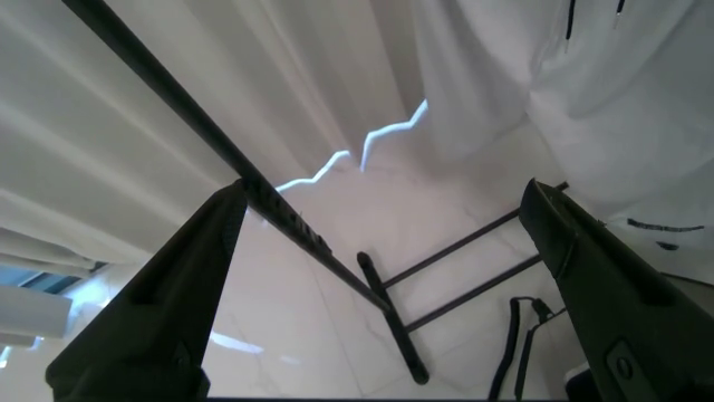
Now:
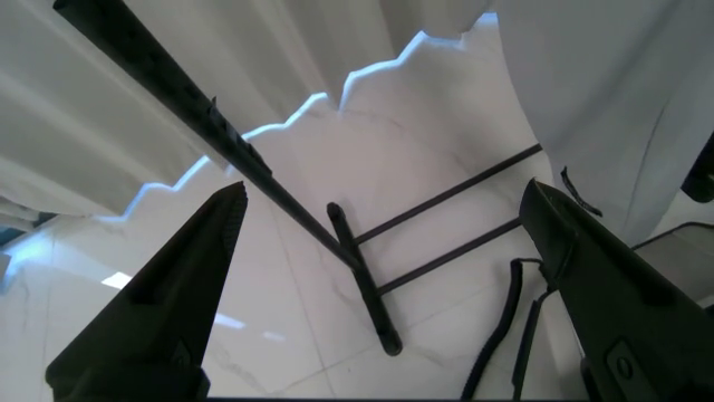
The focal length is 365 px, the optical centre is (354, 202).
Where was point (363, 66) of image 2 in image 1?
[380, 127]
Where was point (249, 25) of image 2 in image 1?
[287, 104]
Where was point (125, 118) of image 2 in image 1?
[181, 183]
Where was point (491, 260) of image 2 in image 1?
[498, 301]
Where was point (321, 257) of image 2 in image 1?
[354, 299]
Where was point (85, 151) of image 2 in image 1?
[145, 211]
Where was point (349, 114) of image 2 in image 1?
[370, 170]
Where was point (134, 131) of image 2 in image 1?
[187, 192]
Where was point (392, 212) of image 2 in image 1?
[413, 259]
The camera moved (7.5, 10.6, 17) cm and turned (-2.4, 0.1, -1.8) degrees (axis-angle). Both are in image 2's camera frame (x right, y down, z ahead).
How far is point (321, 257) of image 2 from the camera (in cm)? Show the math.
Match in image 1: (354, 299)
Lens distortion: small
Corrected for the turn = (354, 299) rotated by (2.4, -0.1, 1.8) degrees = (351, 283)
Shift in x = 351 - 321 = 30 px
Pixels from centre = 351 - 354 = -3 px
Depth = (focal length × move right - pixels from centre × move ahead) / shift = (365 × 7.5 - (-3) × 17) / 30 = (2737.5 - (-51)) / 30 = 2788.5 / 30 = 93.0 cm
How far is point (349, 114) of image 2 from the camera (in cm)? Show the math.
Match in image 1: (370, 170)
Lens distortion: small
Corrected for the turn = (370, 170) rotated by (2.4, -0.1, 1.8) degrees = (371, 155)
Shift in y = 155 - 114 = 41 px
Pixels from centre = 155 - 202 = -47 px
Depth = (focal length × move down - pixels from centre × move ahead) / shift = (365 × 10.6 - (-47) × 17) / 41 = (3869 - (-799)) / 41 = 4668 / 41 = 113.9 cm
